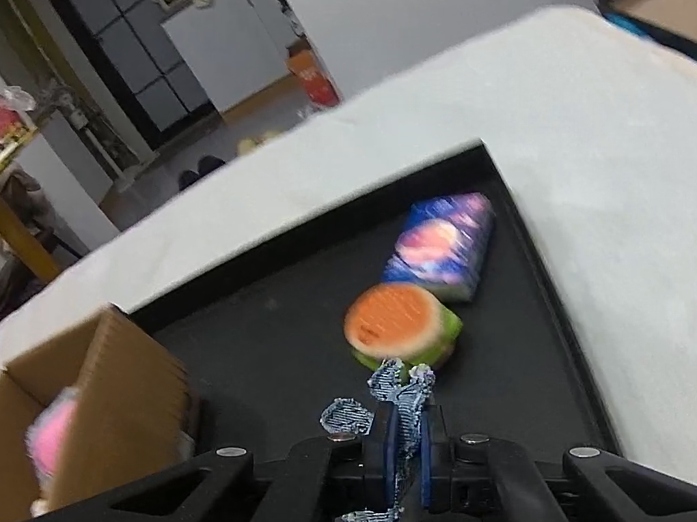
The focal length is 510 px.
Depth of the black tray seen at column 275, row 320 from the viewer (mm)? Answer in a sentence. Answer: In this image, the depth of the black tray seen at column 275, row 320 is roughly 322 millimetres.
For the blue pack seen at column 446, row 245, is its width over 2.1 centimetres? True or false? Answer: True
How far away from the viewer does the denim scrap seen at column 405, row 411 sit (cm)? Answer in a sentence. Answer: The denim scrap seen at column 405, row 411 lies at roughly 13.6 centimetres from the camera.
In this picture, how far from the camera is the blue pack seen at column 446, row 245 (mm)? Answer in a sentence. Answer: Measured from the camera, the blue pack seen at column 446, row 245 is 267 millimetres away.
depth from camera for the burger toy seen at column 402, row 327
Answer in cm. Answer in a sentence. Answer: The depth of the burger toy seen at column 402, row 327 is 23.3 centimetres.
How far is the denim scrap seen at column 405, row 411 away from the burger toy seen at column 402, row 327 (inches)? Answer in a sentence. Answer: The burger toy seen at column 402, row 327 lies at a distance from the denim scrap seen at column 405, row 411 of about 3.9 inches.
